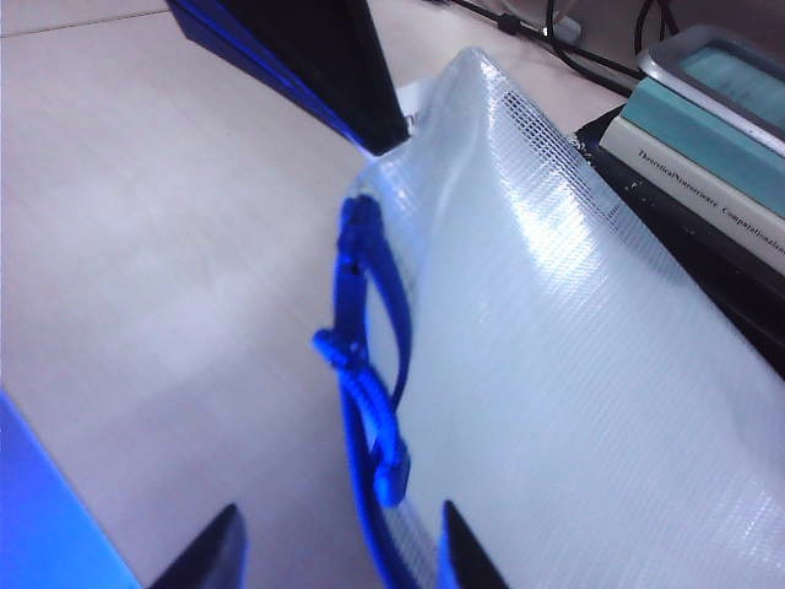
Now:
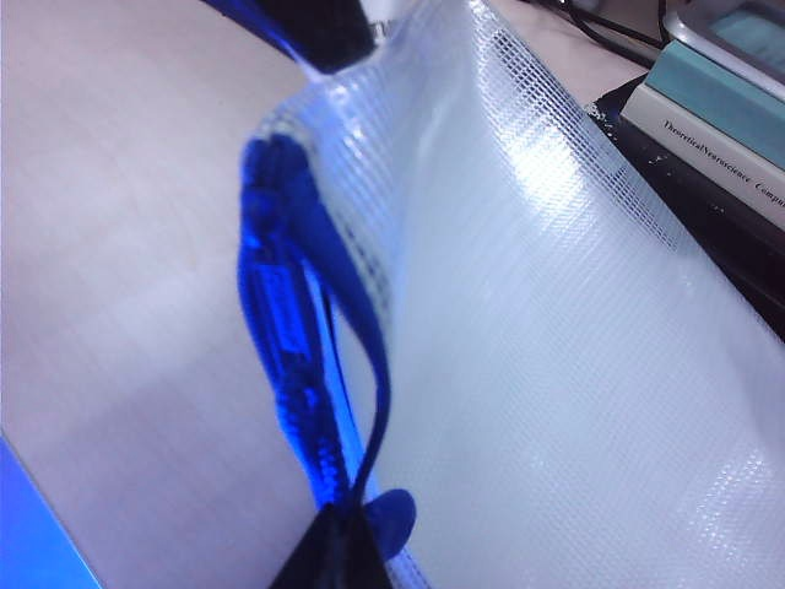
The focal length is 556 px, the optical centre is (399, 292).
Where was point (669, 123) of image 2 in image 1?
[643, 152]
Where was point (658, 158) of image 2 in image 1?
[634, 184]
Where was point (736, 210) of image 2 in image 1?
[705, 232]
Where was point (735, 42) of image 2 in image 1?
[703, 78]
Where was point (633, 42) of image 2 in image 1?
[612, 72]
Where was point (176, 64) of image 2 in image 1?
[185, 96]
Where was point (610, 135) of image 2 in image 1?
[590, 164]
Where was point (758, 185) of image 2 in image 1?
[724, 209]
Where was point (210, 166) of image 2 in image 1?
[220, 192]
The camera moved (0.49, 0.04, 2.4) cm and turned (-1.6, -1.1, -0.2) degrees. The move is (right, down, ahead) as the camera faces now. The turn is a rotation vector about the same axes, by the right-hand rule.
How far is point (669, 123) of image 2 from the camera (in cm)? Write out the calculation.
Same point in image 1: (643, 152)
Lens distortion: small
Corrected for the turn = (643, 152) rotated by (1.6, 1.1, 0.2) degrees = (658, 135)
Shift in y = 135 − 123 = 12 px
Pixels from centre = 135 − 292 = -157 px
Depth = (focal length × move down − pixels from centre × move ahead) / shift = (556 × 0.04 − (-157) × 2.4) / 12 = (22.24 − (-376.8)) / 12 = 399.04 / 12 = 33.3 cm
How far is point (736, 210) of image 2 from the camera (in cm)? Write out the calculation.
Same point in image 1: (705, 232)
Lens distortion: small
Corrected for the turn = (705, 232) rotated by (1.6, 1.1, 0.2) degrees = (720, 217)
Shift in x = 720 − 736 = -16 px
Pixels from centre = 720 − 399 = 321 px
Depth = (focal length × move right − pixels from centre × move ahead) / shift = (556 × 0.49 − 321 × 2.4) / (-16) = (272.44 − 770.4) / (-16) = -497.96 / (-16) = 31.1 cm
